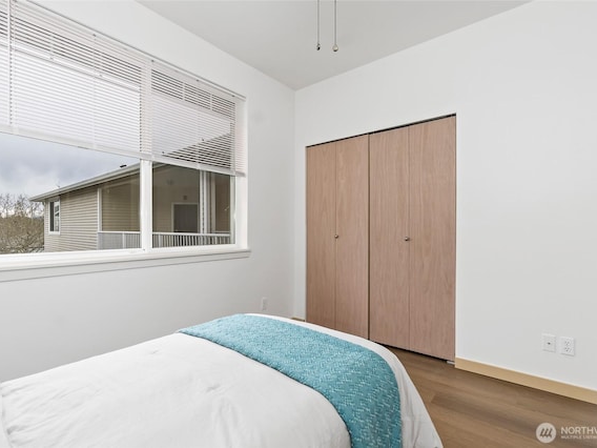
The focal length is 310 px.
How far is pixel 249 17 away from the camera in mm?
2433

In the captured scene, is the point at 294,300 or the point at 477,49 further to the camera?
the point at 294,300

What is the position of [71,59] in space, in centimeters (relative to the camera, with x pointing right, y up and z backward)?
(-147, 106, -200)

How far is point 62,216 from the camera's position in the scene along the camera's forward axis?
2.04m

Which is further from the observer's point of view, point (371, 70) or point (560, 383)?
point (371, 70)

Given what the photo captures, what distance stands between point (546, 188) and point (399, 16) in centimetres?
167

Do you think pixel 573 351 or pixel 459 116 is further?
pixel 459 116

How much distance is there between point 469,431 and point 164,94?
123 inches

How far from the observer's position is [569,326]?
2.12 metres

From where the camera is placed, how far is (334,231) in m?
3.39

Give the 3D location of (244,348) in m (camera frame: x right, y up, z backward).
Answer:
(-0.24, -0.54, -1.35)

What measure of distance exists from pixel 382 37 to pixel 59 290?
305cm

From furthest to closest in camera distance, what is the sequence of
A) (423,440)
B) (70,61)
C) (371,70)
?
(371,70) > (70,61) > (423,440)

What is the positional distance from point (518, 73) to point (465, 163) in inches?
28.3

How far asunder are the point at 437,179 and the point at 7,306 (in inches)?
121

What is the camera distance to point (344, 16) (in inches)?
94.4

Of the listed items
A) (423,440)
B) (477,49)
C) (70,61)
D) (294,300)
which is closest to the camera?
(423,440)

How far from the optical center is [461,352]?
8.33ft

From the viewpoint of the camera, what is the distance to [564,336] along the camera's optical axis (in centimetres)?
213

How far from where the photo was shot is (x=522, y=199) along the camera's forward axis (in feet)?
7.52

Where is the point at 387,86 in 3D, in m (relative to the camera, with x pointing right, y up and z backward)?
(0.85, 1.31, -2.99)

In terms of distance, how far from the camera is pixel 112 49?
219 cm

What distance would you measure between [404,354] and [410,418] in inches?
61.6
